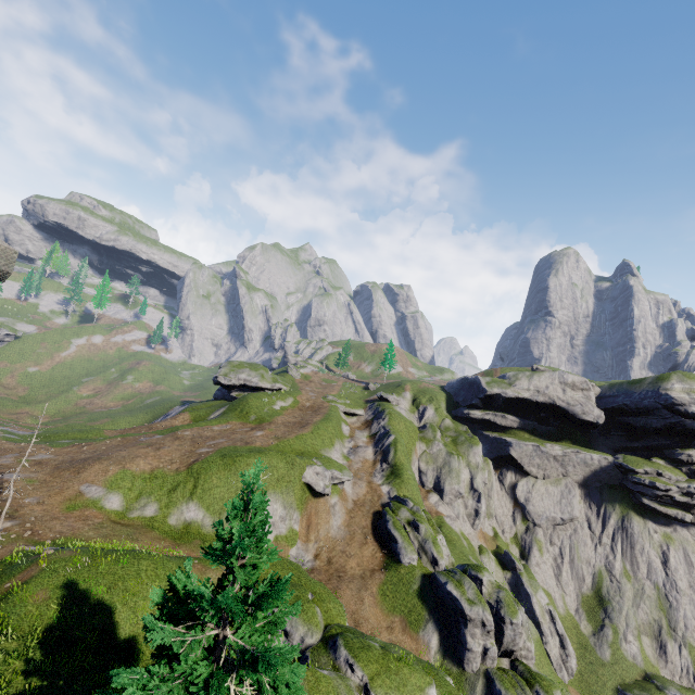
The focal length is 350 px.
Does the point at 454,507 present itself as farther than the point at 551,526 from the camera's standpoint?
No

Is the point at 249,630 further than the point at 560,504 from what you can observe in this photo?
No

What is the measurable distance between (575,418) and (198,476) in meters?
59.7

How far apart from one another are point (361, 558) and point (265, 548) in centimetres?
2777

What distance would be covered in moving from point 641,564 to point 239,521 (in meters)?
67.0

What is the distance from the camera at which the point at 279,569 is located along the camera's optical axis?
23984 millimetres

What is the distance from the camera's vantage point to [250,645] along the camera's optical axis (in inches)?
379

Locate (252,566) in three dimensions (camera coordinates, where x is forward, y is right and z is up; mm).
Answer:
(10695, -2924, -6735)

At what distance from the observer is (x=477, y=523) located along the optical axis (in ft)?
164

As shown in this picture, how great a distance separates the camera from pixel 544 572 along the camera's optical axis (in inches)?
1997

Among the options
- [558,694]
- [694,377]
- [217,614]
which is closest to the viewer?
[217,614]

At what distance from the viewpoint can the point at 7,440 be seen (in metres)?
37.9

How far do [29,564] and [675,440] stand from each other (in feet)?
259

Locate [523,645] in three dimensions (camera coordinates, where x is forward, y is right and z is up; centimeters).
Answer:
(2709, 1376, -2324)

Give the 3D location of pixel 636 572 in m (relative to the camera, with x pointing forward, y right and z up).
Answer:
(50.31, 41.90, -32.62)

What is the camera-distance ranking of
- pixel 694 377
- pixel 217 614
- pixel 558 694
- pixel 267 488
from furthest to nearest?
pixel 694 377 > pixel 267 488 > pixel 558 694 > pixel 217 614

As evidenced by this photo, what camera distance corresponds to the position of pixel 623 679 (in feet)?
139

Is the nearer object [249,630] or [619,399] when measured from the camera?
[249,630]

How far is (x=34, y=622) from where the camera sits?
51.5 ft

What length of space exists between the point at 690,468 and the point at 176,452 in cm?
7381

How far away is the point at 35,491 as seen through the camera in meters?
28.8

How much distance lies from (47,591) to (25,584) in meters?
1.35

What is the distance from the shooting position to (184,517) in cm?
3109
